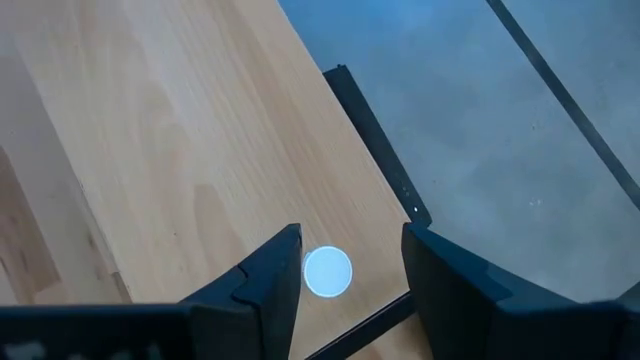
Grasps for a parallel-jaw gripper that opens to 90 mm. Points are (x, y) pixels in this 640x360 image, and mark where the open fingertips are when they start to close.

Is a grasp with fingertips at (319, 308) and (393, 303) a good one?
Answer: No

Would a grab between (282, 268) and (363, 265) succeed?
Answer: Yes

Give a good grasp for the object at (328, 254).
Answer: [[287, 267], [359, 267]]

